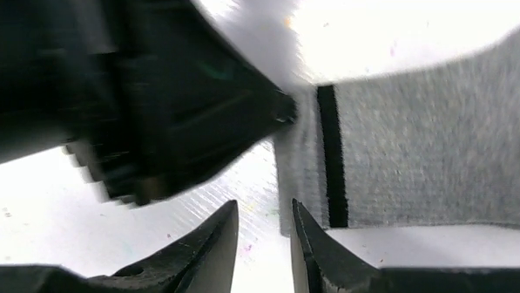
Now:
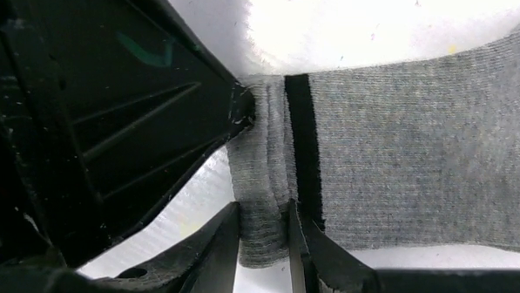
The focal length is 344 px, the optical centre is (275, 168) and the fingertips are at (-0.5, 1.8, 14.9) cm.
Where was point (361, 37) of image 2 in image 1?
[381, 53]
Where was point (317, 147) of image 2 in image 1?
[341, 140]
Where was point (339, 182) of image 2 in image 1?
[359, 168]
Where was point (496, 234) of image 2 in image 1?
[493, 212]
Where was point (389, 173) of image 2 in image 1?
[400, 161]
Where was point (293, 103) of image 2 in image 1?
[323, 106]
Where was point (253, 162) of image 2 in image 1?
[293, 150]
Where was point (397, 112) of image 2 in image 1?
[404, 111]
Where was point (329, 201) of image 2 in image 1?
[351, 183]
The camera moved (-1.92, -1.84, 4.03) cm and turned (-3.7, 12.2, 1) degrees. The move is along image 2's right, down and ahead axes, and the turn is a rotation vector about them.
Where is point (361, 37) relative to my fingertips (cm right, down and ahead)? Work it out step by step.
In image 1: (381, 53)
Lens distortion: small
With the camera's turn undone = (381, 53) rotated by (3.7, -12.2, -1) degrees = (304, 32)
Shift in x = 304 - 361 = -57 px
Pixels from centre = 304 - 275 = 29 px
Depth = (focal length × move right - pixels from centre × move ahead) / shift = (344 × (-1.92) - 29 × 4.03) / (-57) = (-660.48 - 116.87) / (-57) = -777.35 / (-57) = 13.6 cm
Right of the camera = (x - centre x) × depth / focal length = (361 - 275) × 13.6 / 344 = 3.4 cm
Down from the camera = (y - centre y) × depth / focal length = (37 - 168) × 13.6 / 344 = -5.2 cm
From the fingertips = (right, down, depth) - fingertips = (3.4, -5.2, 13.6) - (-0.5, 1.8, 14.9) = (3.9, -7.0, -1.3) cm
Would the fingertips close on that exact spot? no
